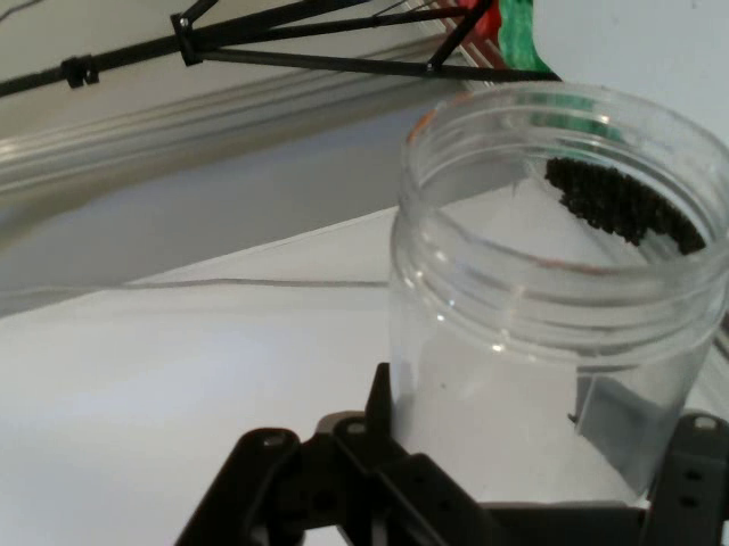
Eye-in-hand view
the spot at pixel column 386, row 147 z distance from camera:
1097 millimeters
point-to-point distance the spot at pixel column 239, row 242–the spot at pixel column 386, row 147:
287 millimeters
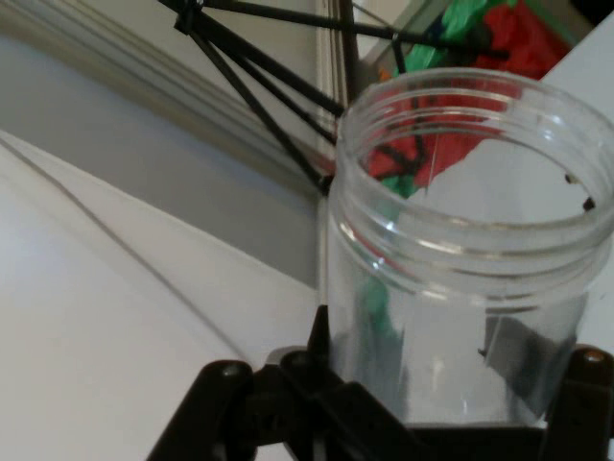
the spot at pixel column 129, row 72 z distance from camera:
1067 millimeters
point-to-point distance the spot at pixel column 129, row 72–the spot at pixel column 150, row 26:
217 millimeters
